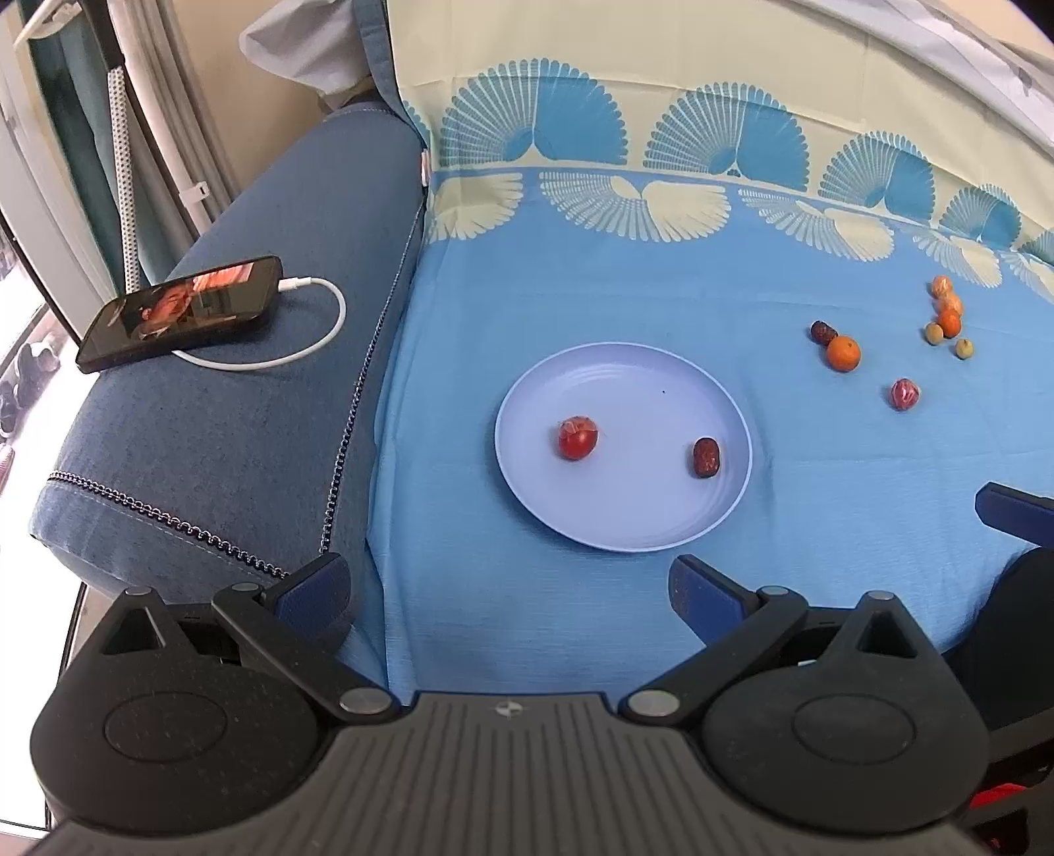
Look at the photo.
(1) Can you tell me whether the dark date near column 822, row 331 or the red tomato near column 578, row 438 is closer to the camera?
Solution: the red tomato
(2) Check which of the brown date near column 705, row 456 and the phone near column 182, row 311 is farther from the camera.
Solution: the brown date
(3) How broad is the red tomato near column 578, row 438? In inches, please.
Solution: ~1.3 in
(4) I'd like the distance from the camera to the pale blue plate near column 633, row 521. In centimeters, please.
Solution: ~35.0 cm
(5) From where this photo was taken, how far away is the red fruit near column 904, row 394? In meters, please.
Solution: ~0.377 m
